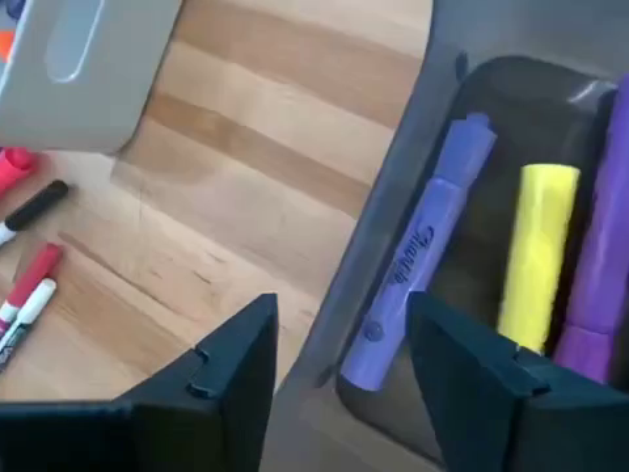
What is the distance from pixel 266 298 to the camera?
0.10m

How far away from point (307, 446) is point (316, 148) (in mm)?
146

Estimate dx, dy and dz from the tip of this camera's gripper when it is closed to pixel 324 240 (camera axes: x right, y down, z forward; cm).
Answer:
(-0.4, -1.7, 9.5)

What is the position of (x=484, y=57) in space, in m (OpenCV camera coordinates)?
(0.071, -0.075, 0.179)

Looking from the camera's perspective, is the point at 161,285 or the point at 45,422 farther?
the point at 161,285

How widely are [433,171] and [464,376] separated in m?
0.12

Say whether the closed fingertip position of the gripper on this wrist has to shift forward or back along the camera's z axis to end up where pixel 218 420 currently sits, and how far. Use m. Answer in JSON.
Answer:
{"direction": "back", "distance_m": 0.051}

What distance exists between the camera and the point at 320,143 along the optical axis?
204mm

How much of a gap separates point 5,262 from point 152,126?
14.0 centimetres

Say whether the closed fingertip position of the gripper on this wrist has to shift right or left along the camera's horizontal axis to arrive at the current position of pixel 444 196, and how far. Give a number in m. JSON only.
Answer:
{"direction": "right", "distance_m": 0.042}

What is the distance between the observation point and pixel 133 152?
0.779 ft

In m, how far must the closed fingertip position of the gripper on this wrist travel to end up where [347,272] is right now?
0.09

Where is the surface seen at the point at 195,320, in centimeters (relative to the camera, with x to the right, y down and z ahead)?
(-6.4, 4.5, 22.6)

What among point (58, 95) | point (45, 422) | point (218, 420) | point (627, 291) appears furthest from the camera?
point (58, 95)

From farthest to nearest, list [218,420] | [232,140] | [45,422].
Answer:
[232,140] → [218,420] → [45,422]

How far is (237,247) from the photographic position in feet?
0.72

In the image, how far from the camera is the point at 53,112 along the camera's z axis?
0.596 feet

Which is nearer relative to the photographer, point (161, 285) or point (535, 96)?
point (535, 96)

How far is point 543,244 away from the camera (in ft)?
0.51

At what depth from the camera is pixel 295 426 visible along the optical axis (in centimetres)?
20.9

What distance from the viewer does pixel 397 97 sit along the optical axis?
193 millimetres

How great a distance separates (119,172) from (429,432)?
21.1 centimetres

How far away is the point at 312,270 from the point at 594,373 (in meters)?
0.12

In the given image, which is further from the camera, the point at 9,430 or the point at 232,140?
the point at 232,140

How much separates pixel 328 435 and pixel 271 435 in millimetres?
30

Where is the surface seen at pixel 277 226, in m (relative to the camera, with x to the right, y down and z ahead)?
(-0.019, -0.005, 0.212)

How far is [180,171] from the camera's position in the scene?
22.8cm
